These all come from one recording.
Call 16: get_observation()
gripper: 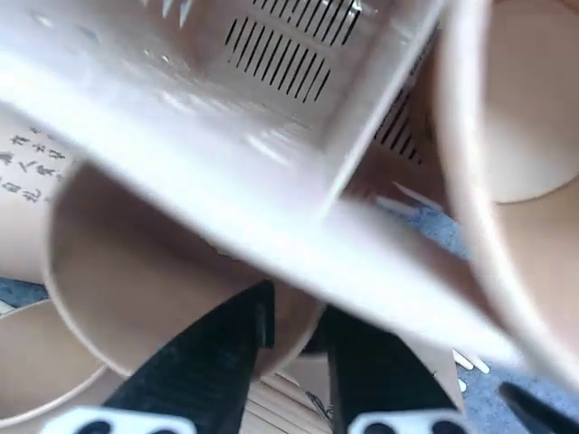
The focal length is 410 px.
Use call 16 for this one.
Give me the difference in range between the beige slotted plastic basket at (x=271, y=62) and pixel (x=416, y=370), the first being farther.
roughly 0.094m

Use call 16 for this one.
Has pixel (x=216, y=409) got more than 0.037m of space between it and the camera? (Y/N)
Y

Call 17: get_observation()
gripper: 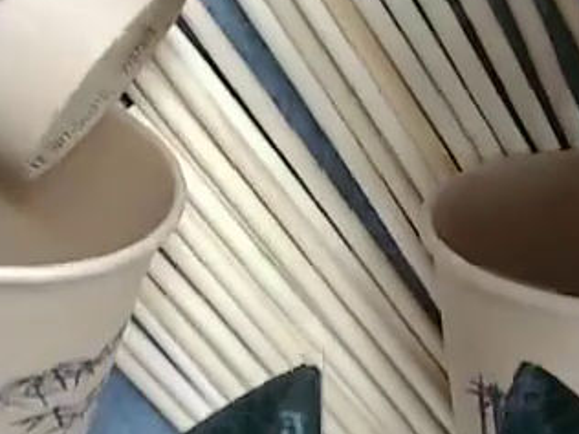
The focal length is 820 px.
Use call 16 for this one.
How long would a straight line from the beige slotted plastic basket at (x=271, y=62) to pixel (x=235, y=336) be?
roughly 0.129m

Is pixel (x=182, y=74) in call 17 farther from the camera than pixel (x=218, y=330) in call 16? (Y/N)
Y

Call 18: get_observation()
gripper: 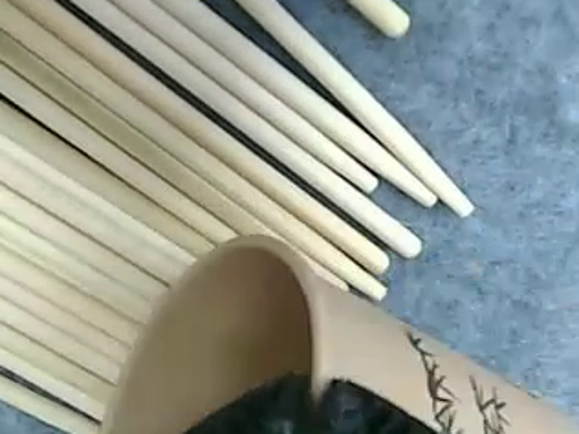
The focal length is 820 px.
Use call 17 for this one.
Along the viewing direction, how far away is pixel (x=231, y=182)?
roughly 0.204m

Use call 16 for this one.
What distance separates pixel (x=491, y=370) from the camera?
roughly 0.212m

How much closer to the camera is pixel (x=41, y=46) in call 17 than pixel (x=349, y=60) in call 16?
0.038m

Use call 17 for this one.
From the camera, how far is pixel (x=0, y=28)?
roughly 0.142m

